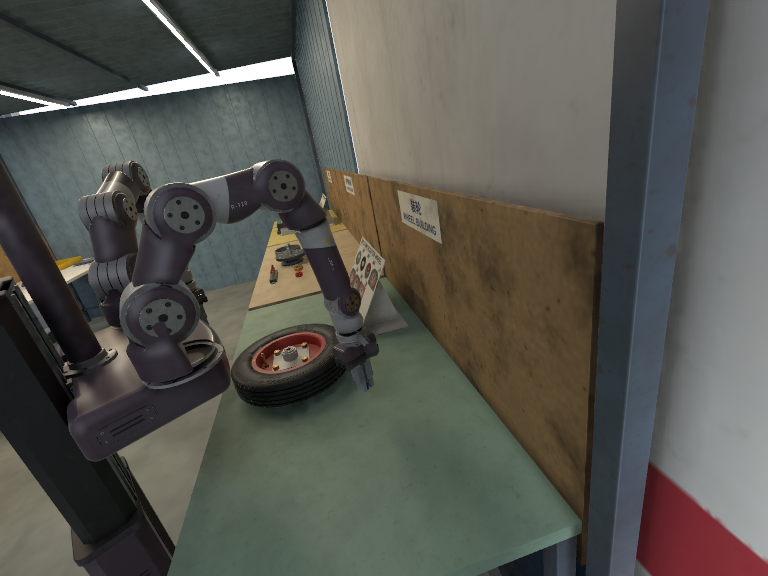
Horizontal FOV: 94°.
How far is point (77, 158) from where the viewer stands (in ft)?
13.90

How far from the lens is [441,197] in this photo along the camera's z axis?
2.757 ft

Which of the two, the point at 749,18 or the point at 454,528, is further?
the point at 454,528

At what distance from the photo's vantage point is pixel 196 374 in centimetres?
57.9

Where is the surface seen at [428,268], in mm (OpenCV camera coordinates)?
(134, -59, 1082)

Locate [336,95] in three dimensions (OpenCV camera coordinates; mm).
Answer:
(-271, -1100, 2052)

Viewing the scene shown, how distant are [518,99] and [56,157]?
18.257 ft

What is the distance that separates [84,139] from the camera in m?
4.19

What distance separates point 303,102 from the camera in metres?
4.55

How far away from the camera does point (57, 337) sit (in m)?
0.64

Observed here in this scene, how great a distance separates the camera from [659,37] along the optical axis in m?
0.27

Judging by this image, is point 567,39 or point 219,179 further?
point 219,179

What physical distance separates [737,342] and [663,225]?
5.09 inches

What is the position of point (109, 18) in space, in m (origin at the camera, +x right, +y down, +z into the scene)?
(-1.875, -1.841, 2.453)

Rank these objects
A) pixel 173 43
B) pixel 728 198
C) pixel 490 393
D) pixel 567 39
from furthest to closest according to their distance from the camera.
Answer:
pixel 173 43
pixel 490 393
pixel 567 39
pixel 728 198

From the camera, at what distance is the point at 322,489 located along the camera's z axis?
2.408 feet

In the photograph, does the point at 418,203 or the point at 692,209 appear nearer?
the point at 692,209

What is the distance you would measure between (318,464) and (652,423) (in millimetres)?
637

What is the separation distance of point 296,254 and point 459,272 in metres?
1.70

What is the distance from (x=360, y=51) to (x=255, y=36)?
2807 millimetres

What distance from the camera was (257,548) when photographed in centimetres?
64.4

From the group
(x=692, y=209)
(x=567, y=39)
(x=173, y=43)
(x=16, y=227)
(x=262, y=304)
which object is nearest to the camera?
(x=692, y=209)

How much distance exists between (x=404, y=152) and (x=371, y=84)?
0.39 m
